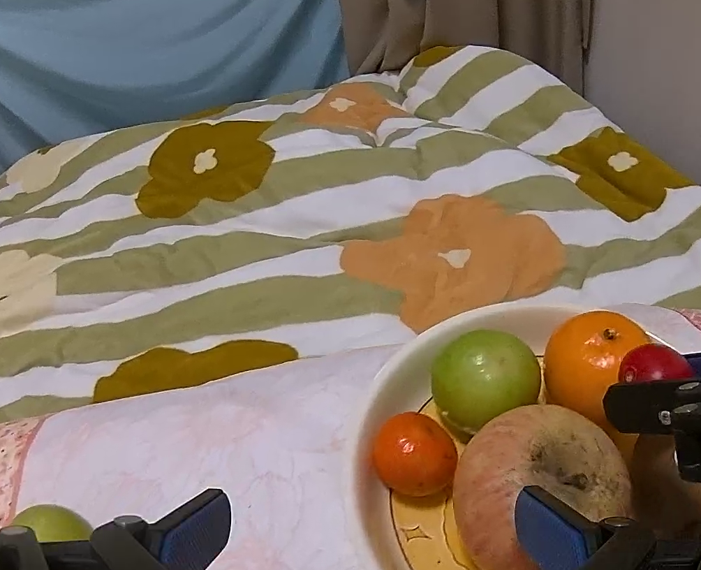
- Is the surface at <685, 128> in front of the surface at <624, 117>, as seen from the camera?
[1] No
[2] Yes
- 2
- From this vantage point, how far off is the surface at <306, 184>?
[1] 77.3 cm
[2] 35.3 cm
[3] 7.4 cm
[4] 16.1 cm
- 1
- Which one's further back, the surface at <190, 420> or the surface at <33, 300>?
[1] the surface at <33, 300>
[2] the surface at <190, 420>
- 1
